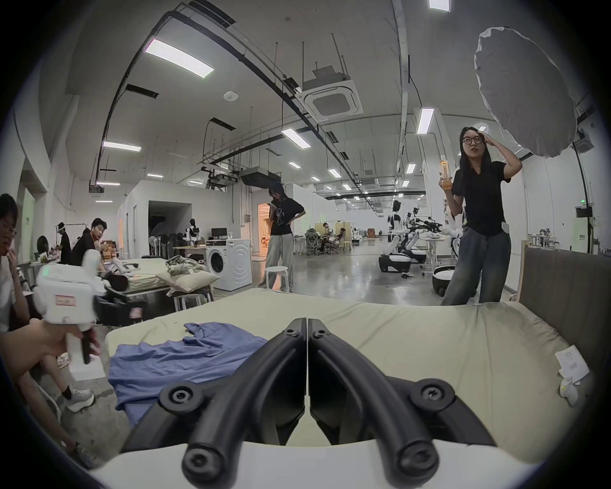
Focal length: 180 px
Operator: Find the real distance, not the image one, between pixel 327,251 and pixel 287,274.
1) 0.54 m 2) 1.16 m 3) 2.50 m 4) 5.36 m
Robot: 4
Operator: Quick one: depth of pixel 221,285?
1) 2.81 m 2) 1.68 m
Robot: 1
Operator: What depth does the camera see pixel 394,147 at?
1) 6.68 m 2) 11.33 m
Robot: 1
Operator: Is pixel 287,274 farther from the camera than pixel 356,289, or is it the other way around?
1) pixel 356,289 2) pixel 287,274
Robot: 1
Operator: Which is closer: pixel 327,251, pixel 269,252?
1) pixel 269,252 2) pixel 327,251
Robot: 1
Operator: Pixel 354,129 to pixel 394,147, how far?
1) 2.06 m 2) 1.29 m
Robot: 1
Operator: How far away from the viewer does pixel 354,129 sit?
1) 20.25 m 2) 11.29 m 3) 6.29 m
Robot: 3
